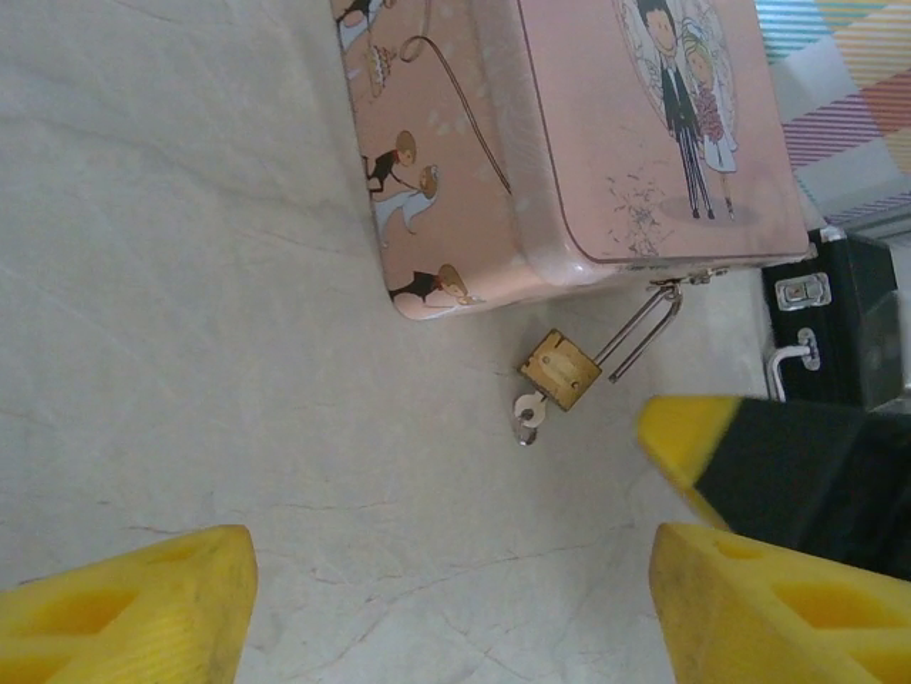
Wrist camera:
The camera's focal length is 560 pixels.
[request] For the key at (x=527, y=416), what's the left/right correction for the gripper, in inches?
[reply] 1.5 inches to the right
[request] What's the forward offset of the key at (x=527, y=416) from the fingertips along the tool axis, in inches?
[reply] 6.0 inches
